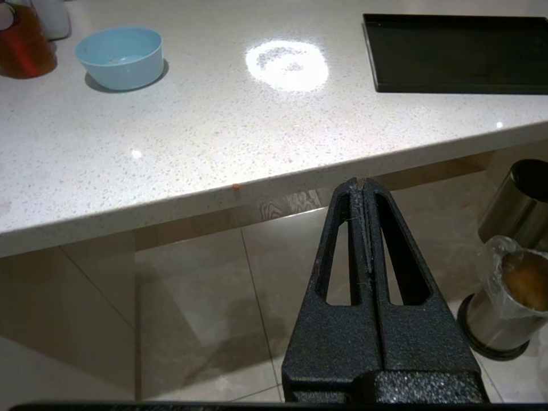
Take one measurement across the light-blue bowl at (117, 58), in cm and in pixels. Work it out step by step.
True span ≈ 11.0 cm
Opposite edges: (80, 60), (162, 56)
Apparent span = √((162 − 80)² + (60 − 56)²) = 82 px
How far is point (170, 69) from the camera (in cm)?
58.6
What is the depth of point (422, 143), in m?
0.484
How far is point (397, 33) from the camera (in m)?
0.687
